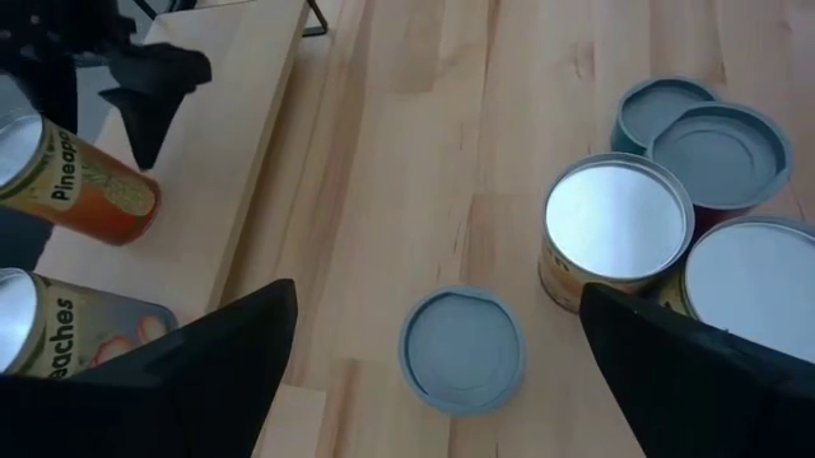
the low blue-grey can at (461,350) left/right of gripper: right
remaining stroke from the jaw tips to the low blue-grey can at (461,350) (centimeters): 8.6
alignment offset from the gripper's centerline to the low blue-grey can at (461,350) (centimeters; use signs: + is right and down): 1.7, 7.6
